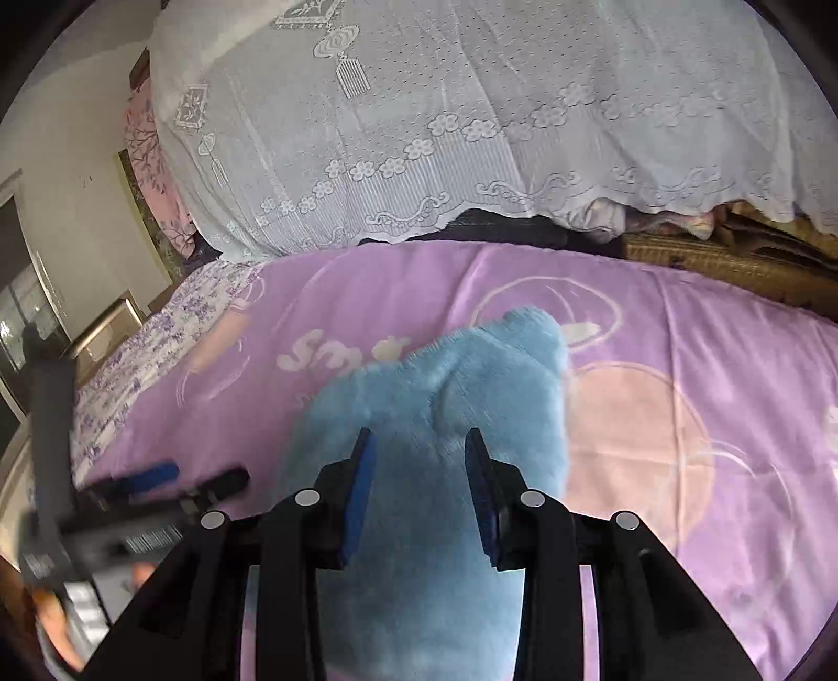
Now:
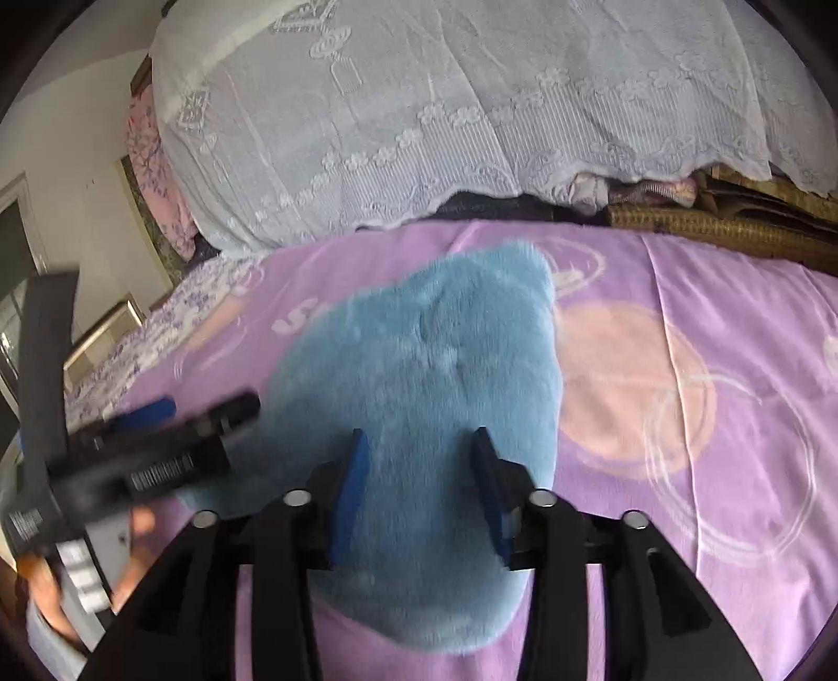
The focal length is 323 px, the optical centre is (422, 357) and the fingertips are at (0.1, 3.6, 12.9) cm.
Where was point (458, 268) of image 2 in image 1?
[469, 345]
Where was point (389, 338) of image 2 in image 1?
[400, 422]
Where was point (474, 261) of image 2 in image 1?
[485, 335]
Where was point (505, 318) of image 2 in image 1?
[515, 401]
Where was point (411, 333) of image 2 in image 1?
[422, 418]
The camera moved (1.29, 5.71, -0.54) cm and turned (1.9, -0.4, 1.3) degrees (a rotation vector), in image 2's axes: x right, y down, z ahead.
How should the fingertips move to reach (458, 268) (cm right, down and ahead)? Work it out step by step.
In image 1: (469, 345)
Lens distortion: small
With the camera's turn undone = (469, 345) rotated by (-1.9, 0.4, -1.3) degrees = (471, 355)
Shift in y = 355 - 268 = 87 px
Pixels from centre = 355 - 357 = -2 px
Depth = (focal length × move down - pixels from centre × move ahead) / shift = (323 × 5.71 - (-2) × (-0.54)) / 87 = (1844.33 - 1.08) / 87 = 1843.25 / 87 = 21.2 cm
Right of the camera ≈ 2.4 cm
Down from the camera ≈ -6.0 cm
From the fingertips = (right, down, depth) - fingertips = (2.4, -6.0, 21.2) - (0.1, 3.6, 12.9) = (2.3, -9.6, 8.3) cm
Is that point where the fingertips would close? no
